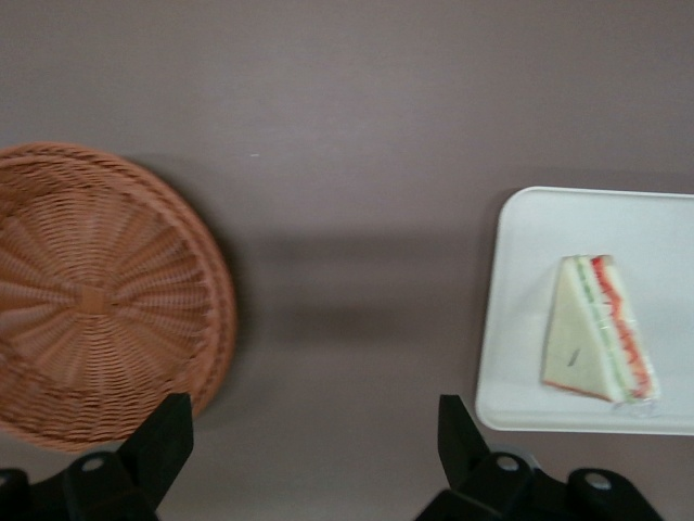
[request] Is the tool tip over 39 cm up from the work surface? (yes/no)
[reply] no
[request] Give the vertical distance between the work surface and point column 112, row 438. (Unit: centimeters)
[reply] 4.6 cm
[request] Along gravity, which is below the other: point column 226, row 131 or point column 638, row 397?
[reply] point column 226, row 131
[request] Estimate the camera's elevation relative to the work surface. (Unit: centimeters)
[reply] 41.7 cm
